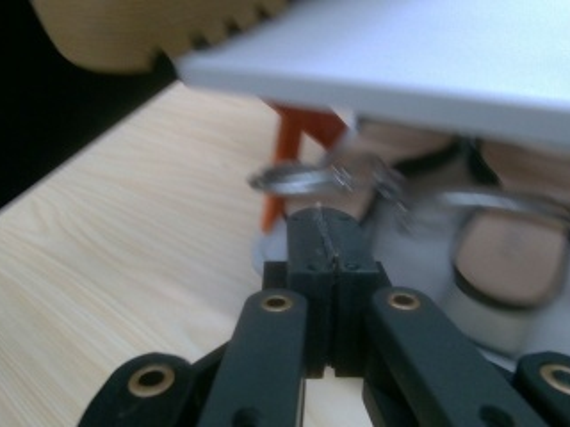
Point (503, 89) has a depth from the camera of 11 cm.
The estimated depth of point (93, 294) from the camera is 31 cm.
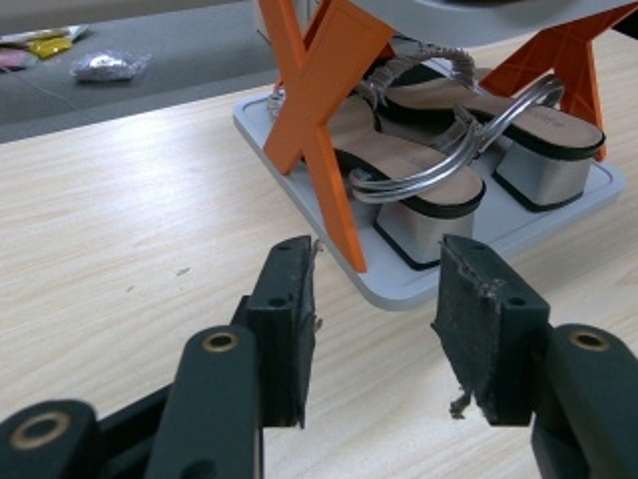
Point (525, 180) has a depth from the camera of 30 cm.
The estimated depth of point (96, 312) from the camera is 27 cm.
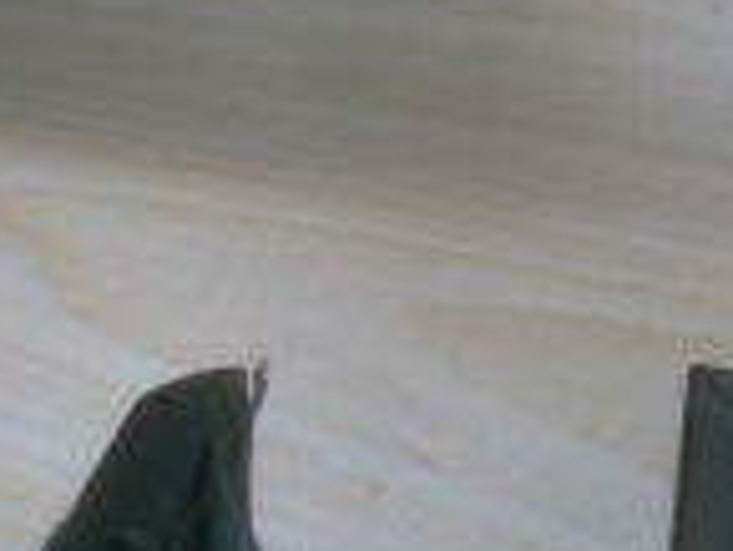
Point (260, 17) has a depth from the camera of 19 cm.
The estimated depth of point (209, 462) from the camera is 9 cm.
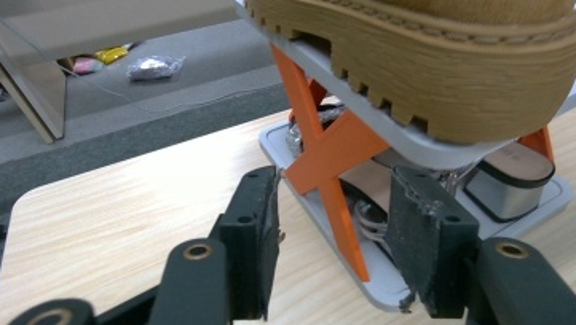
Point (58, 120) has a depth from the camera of 166 cm.
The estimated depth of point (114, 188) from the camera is 40 cm.
